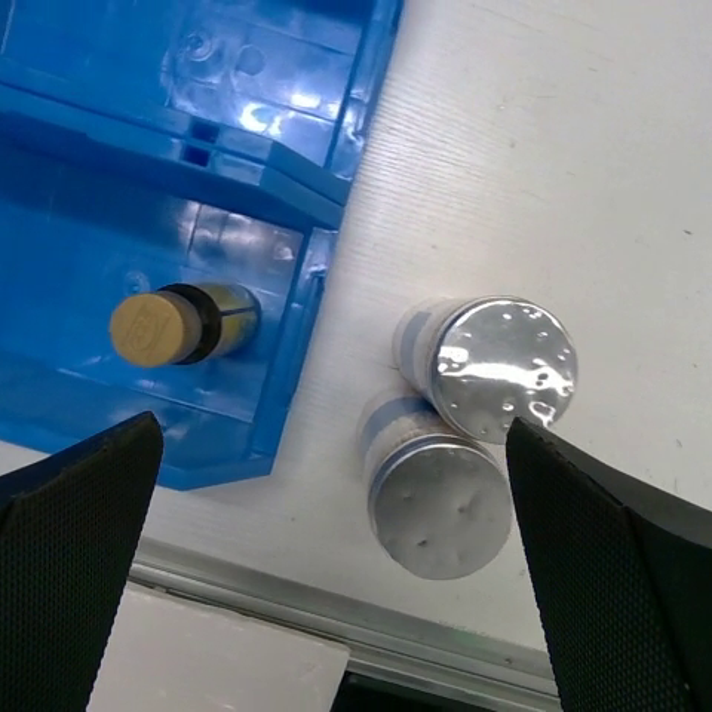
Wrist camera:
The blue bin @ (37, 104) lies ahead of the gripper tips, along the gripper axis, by 15.6 cm.
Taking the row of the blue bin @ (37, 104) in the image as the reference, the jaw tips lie below it.
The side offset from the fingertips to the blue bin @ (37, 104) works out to 13.0 cm to the left.
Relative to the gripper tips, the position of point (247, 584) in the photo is lower.
